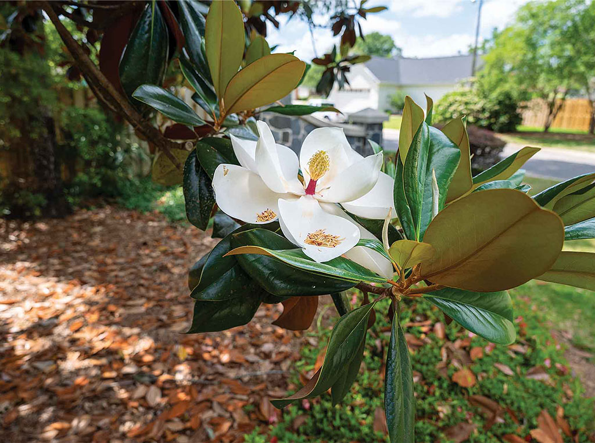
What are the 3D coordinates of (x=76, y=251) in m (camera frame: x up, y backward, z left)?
(-0.25, -3.31, 1.87)

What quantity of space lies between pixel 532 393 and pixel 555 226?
6.60ft

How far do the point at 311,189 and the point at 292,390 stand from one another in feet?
5.64

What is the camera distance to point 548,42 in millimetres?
12211

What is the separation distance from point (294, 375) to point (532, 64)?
14.1 meters

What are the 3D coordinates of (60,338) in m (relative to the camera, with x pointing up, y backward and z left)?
(-0.66, -2.22, 1.35)

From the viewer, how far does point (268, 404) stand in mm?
1806

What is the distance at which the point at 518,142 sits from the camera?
427 inches

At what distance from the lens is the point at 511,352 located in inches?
82.7

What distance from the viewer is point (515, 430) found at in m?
1.62

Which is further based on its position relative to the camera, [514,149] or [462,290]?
[514,149]

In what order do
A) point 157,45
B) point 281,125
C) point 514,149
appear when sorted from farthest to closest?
point 514,149, point 281,125, point 157,45

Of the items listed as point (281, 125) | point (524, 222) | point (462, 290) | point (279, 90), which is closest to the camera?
point (524, 222)

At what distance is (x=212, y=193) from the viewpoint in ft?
1.72

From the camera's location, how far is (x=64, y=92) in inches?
171

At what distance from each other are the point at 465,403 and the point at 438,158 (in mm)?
1749

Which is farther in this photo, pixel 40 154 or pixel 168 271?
pixel 40 154

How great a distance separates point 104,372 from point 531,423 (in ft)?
6.59

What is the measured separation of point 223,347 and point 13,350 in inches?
44.3

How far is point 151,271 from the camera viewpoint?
308 centimetres

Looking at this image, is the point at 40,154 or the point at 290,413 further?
the point at 40,154

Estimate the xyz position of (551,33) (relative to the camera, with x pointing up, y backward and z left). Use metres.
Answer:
(5.87, -12.16, -7.94)

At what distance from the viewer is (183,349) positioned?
2178mm
